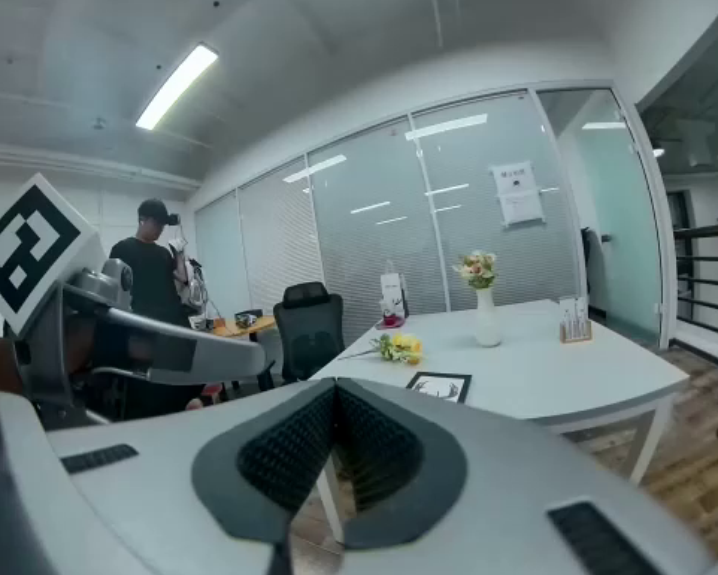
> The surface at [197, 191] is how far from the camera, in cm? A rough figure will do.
That's 298 cm.
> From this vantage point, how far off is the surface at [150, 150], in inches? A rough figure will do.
Roughly 86 in from the viewpoint.
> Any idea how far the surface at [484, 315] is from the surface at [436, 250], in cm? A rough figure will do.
The distance is about 118 cm.
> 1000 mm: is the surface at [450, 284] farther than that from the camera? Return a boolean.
True
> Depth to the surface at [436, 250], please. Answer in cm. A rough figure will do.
Depth: 183 cm.
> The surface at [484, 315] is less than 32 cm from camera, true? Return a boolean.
False
